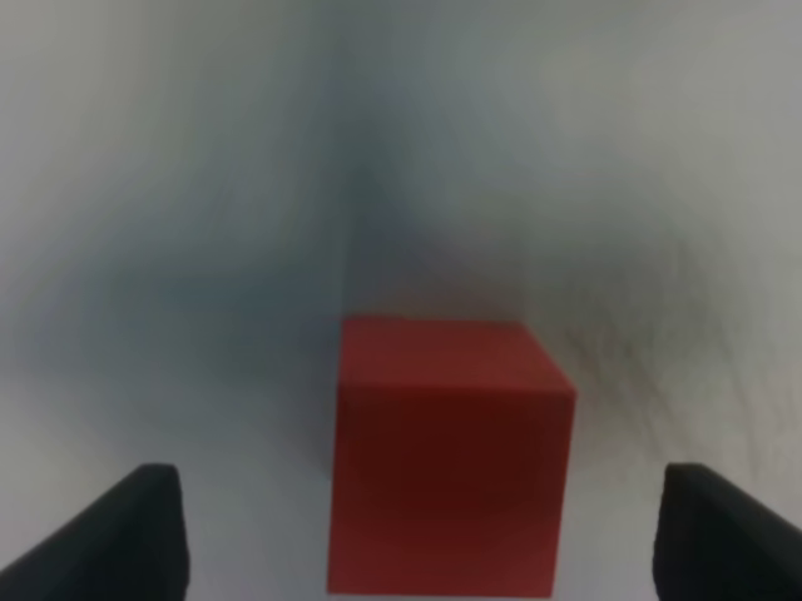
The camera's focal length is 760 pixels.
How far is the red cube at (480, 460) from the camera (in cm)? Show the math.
Actual span ≈ 4.0 cm
Opposite edges: (336, 453), (566, 465)
Apparent span = sqrt((566 - 336)^2 + (465 - 453)^2) = 230 px
Distance from the camera = focal length * actual span / apparent span = 760 * 4.0 / 230 = 13.2 cm
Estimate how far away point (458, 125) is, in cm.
16.1
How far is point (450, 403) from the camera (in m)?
0.130
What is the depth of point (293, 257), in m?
0.164
